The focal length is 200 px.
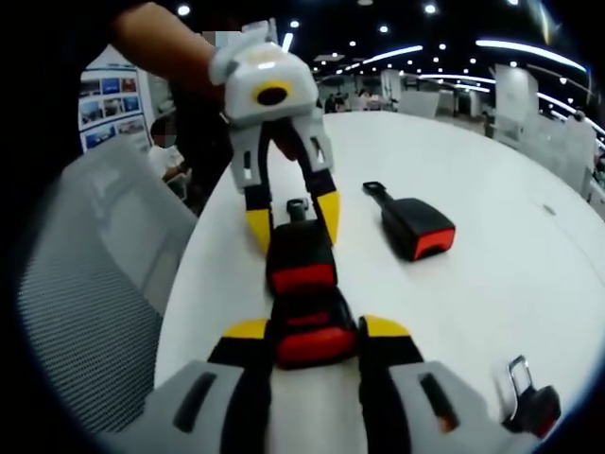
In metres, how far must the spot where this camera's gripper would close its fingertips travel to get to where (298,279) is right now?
0.03

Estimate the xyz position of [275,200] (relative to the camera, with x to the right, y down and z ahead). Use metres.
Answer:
(-0.048, -0.044, 0.279)

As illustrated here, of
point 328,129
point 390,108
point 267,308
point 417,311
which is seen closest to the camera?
point 417,311

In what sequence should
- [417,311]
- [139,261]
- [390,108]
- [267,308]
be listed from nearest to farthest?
[417,311] → [267,308] → [139,261] → [390,108]

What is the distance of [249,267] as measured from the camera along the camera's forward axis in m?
0.18

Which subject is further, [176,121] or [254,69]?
[176,121]

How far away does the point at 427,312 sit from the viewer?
0.12m

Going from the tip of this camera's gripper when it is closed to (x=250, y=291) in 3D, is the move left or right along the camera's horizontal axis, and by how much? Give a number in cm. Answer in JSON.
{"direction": "left", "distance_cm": 5.4}

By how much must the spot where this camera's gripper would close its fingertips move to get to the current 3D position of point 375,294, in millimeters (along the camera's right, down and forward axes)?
(46, -14, 15)

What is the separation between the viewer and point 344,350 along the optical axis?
95 mm

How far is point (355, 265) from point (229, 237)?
149 millimetres

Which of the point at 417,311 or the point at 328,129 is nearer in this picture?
the point at 417,311

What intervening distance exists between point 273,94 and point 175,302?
7.85 inches

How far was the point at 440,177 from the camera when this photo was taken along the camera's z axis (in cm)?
28.6

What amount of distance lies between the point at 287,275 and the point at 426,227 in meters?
0.12

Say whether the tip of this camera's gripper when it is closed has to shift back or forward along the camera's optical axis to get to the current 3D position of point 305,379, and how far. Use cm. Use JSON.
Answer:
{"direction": "back", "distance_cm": 2.9}

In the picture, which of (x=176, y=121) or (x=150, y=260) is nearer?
(x=150, y=260)

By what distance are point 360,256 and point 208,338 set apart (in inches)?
5.74

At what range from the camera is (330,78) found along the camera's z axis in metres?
4.74

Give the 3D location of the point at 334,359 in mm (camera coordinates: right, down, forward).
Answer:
(14, 75, 99)

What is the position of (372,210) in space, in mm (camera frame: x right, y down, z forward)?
(75, -25, 229)

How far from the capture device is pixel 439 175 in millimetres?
291

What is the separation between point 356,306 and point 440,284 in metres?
0.07

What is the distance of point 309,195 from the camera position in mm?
279

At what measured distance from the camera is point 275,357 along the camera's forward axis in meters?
0.10

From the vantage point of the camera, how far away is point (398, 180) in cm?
28.6

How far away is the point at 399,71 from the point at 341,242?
6.46 m
